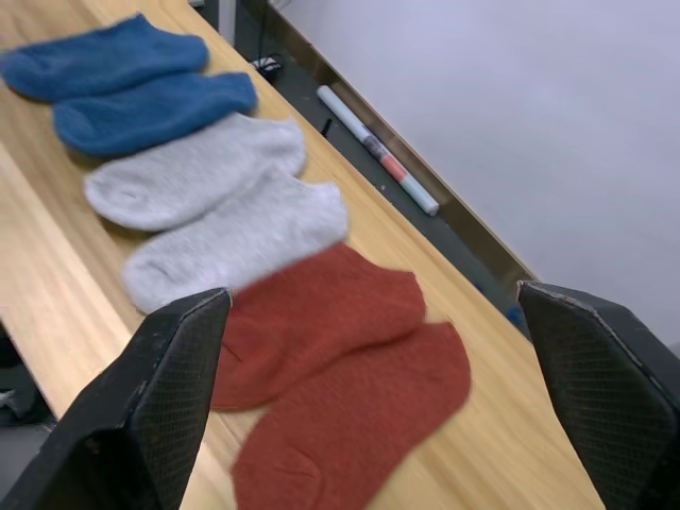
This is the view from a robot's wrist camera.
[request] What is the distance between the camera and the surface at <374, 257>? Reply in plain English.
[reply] That's 38.7 cm.
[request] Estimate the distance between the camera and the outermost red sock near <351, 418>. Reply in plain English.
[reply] It's 29.4 cm away.
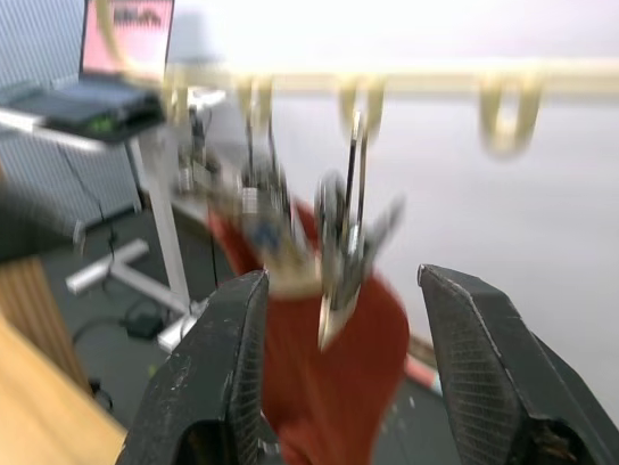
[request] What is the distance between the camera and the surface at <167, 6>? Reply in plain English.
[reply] That's 114.8 cm.
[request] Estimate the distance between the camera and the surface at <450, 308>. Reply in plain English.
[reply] It's 8.6 cm away.
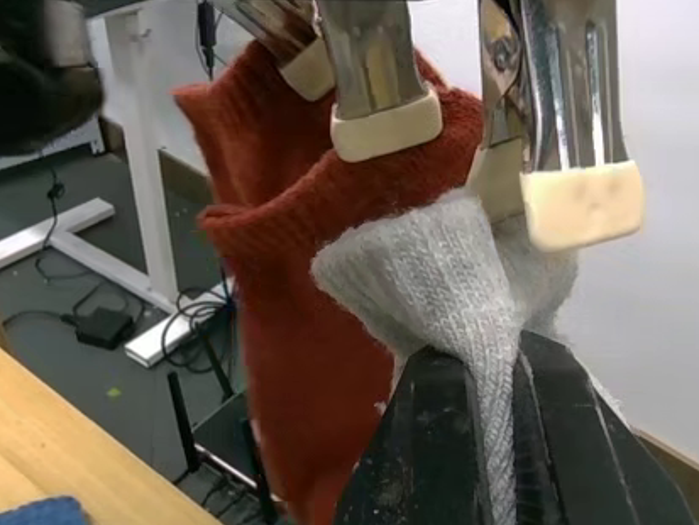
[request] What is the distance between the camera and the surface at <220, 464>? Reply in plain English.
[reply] That's 100.8 cm.
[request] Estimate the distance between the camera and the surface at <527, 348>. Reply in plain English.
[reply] It's 8.1 cm away.
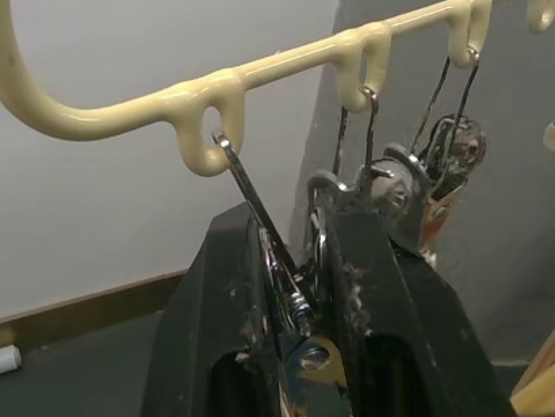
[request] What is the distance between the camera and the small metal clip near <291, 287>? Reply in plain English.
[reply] That's 9.4 cm.
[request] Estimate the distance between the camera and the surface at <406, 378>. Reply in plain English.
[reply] It's 6.5 cm away.
